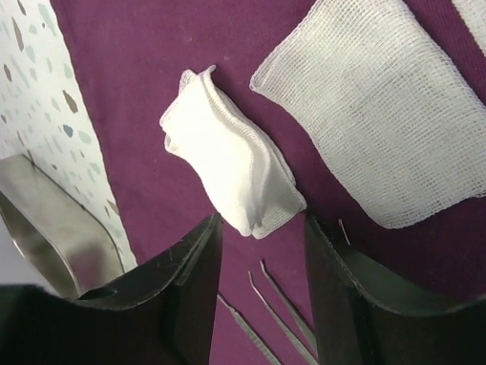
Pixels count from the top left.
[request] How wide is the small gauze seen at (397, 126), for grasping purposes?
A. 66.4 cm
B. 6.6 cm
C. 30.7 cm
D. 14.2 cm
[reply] B. 6.6 cm
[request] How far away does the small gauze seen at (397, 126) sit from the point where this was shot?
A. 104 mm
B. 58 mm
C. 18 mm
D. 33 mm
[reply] A. 104 mm
